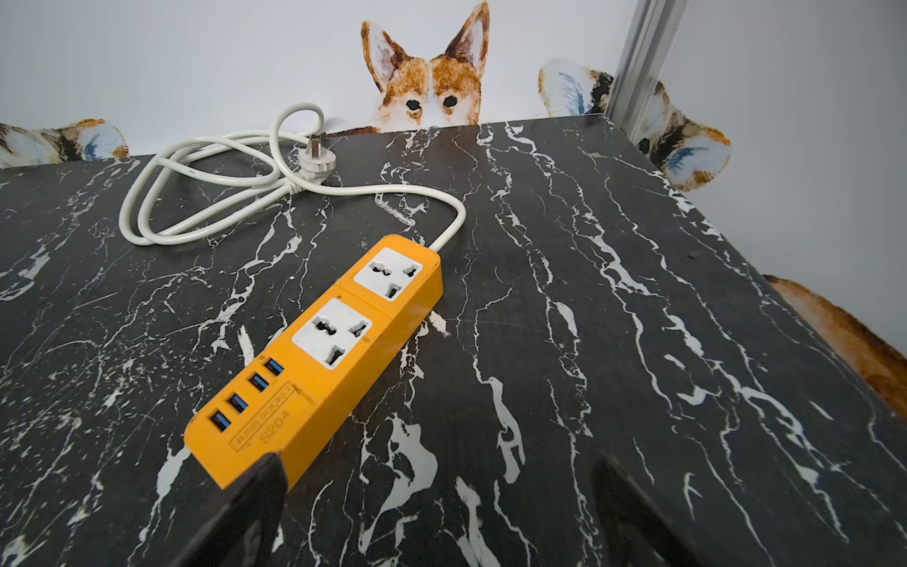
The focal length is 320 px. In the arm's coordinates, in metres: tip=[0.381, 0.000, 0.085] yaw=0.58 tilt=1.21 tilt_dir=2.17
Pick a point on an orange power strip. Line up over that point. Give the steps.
Orange power strip: at (281, 408)
Going straight down, the gripper lands at: (449, 517)
Error right in the image ≈ -0.080 m
Error up in the image ≈ 0.035 m
Image right, in the arm's axes = (cos(yaw), sin(yaw)) = (cos(0.58), sin(0.58)) = (0.836, 0.548)
Image up, in the arm's axes = (-sin(yaw), cos(yaw)) = (-0.548, 0.836)
Move = error right × image right + error up × image up = -0.080 × (0.836, 0.548) + 0.035 × (-0.548, 0.836) = (-0.086, -0.015) m
Goal = tip + move = (0.381, 0.000) + (-0.086, -0.015) = (0.295, -0.015) m
Length of the move = √((-0.086)² + (-0.015)²) = 0.087 m
Lined up before the move (within 0.02 m)? 0.087 ≥ 0.02, so no
